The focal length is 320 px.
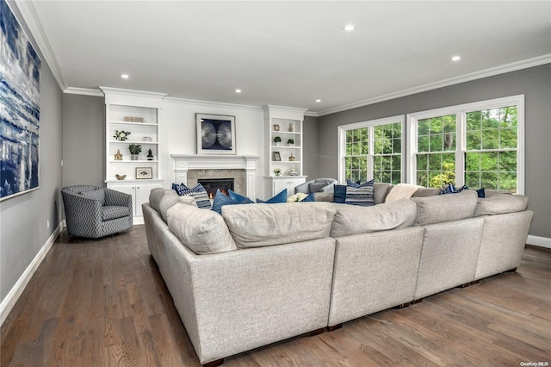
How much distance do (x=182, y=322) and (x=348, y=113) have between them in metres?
6.56

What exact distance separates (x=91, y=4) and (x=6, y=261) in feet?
7.38

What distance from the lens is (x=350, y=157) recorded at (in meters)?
7.90

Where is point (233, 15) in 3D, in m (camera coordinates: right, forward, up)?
(-0.39, 3.06, 1.59)

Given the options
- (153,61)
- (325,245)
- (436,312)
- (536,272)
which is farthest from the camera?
(153,61)

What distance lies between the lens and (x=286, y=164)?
27.1 ft

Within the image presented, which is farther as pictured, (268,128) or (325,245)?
(268,128)

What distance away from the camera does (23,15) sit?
2.89 meters

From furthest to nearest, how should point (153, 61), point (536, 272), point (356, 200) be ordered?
point (356, 200) → point (153, 61) → point (536, 272)

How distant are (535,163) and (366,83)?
274cm

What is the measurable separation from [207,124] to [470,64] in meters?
4.94

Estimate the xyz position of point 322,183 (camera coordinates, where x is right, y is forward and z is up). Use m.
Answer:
(1.03, 7.10, -0.01)

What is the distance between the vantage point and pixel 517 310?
2480 mm

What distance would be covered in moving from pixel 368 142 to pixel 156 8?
5.45m

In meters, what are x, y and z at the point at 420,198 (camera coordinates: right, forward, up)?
(1.15, 2.58, -0.12)

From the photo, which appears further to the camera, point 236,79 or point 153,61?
point 236,79

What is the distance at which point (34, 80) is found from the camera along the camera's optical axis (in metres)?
3.31

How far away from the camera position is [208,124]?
709cm

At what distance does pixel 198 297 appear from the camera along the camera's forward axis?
1.67 metres

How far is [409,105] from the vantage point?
20.3 feet

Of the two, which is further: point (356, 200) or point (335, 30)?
point (356, 200)

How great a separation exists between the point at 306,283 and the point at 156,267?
2.21 metres

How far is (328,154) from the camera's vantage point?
8438mm
